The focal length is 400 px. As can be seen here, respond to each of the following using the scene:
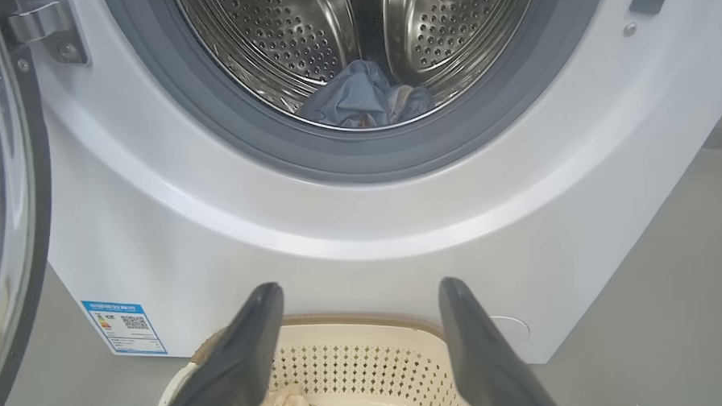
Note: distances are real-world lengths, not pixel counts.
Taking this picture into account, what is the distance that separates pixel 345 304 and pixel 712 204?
0.96 meters

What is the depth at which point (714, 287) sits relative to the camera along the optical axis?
2.224 feet

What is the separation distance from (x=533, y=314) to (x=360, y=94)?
1.079 ft

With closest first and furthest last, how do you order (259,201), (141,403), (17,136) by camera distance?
(17,136) < (259,201) < (141,403)

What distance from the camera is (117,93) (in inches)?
11.99

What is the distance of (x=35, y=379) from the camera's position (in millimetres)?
497

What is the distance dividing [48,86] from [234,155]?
138 millimetres

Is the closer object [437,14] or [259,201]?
[259,201]

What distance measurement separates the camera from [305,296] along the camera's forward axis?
42.6 centimetres

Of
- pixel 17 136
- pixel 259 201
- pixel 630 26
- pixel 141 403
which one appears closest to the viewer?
pixel 17 136

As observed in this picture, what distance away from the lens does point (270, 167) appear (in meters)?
0.35

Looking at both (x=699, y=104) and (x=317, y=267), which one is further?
(x=317, y=267)

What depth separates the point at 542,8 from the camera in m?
0.28

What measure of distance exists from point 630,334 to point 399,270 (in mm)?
445

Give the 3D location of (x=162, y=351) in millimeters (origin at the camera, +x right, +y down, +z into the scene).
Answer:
(-240, 181, 478)

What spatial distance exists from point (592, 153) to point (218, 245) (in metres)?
0.34

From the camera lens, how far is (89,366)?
0.52 metres

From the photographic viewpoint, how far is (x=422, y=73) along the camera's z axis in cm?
60.2

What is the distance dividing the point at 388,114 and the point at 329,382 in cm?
33.2

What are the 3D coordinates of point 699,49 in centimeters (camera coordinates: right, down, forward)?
(23.6, -10.8, 26.7)

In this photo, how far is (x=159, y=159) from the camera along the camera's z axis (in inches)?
13.31

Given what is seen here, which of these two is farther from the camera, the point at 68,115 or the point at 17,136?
the point at 68,115

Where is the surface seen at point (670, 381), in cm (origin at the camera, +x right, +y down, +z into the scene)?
(44.0, 25.3, 52.9)
